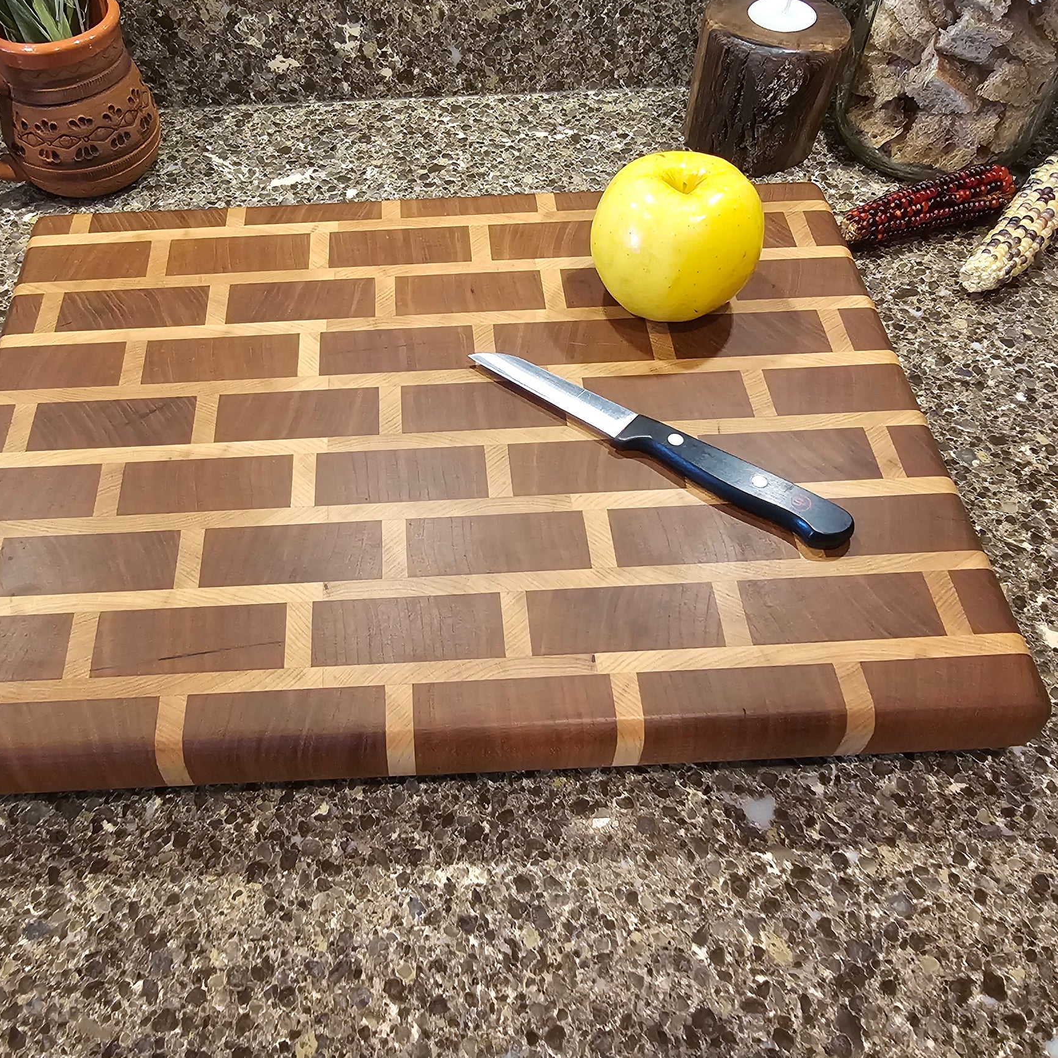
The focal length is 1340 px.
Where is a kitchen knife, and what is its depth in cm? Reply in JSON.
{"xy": [685, 456], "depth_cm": 57.1}
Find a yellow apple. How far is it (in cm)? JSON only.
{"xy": [676, 234], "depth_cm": 59.2}
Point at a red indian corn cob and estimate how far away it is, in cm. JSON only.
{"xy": [931, 204], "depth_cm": 69.3}
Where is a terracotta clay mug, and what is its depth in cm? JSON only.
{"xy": [61, 109], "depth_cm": 68.9}
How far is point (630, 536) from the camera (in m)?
0.558
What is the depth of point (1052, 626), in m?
0.560
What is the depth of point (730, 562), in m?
0.550
